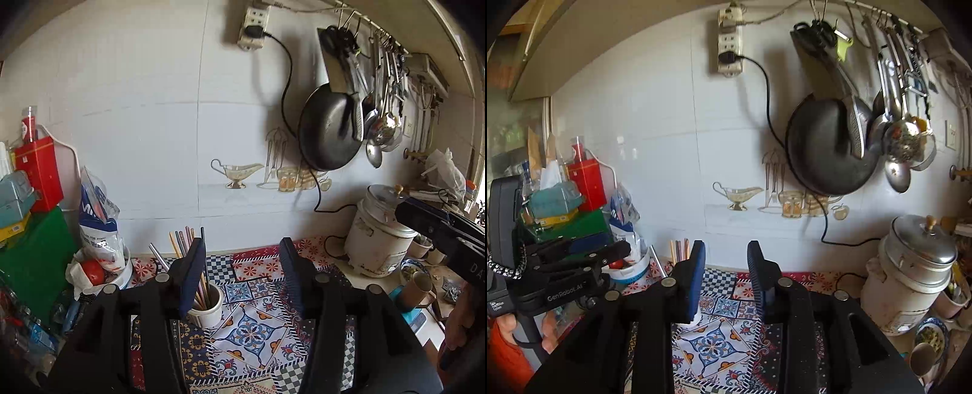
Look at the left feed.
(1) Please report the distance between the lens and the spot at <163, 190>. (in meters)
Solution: 0.439 m
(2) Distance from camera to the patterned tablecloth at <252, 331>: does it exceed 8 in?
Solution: yes
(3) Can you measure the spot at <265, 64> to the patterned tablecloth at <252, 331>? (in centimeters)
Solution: 63.0 cm
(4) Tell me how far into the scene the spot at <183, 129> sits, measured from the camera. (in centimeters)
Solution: 38.7 cm
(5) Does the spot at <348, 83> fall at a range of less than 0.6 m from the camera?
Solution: yes
